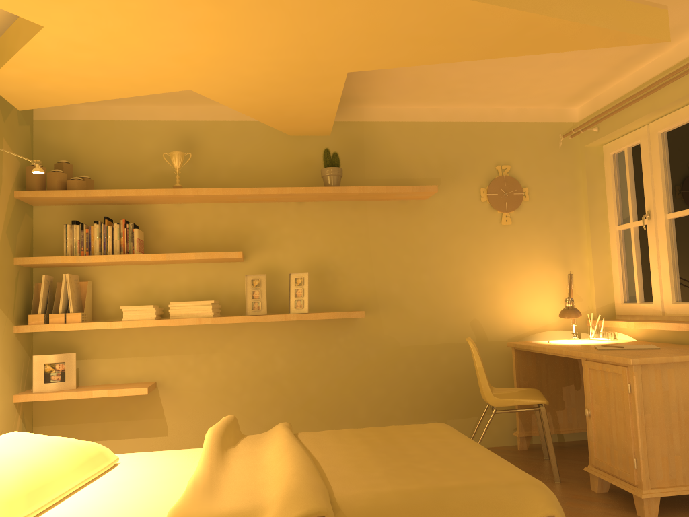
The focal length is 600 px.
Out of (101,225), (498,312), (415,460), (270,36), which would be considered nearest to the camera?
(415,460)

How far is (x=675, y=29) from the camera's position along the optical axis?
317 cm

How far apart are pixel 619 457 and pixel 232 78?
263 centimetres

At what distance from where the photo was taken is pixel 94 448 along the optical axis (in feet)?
7.85

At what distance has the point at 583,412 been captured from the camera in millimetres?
4062

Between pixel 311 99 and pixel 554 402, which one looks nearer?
pixel 311 99

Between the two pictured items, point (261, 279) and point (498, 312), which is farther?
point (498, 312)

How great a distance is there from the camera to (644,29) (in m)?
2.66

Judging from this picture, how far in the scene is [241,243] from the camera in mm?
4005

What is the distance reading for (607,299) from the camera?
428cm

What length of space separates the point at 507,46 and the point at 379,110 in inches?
62.9

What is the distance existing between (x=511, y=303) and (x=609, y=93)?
1564mm

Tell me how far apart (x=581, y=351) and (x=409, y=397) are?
1.28 m

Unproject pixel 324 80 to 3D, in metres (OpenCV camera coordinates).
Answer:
(-0.10, -0.90, 3.02)

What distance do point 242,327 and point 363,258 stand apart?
0.94m

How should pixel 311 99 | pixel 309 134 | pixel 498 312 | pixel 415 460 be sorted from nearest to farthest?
pixel 415 460, pixel 311 99, pixel 309 134, pixel 498 312

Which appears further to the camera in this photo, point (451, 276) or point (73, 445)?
point (451, 276)

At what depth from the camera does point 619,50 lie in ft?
11.2

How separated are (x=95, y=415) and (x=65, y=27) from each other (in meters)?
2.43

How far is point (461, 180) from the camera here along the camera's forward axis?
4.26m

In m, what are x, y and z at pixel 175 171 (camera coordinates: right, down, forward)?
(-1.13, -0.58, 3.99)

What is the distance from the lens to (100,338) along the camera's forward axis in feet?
12.6

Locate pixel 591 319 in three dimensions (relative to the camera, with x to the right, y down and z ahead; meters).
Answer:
(1.68, 0.41, 4.06)
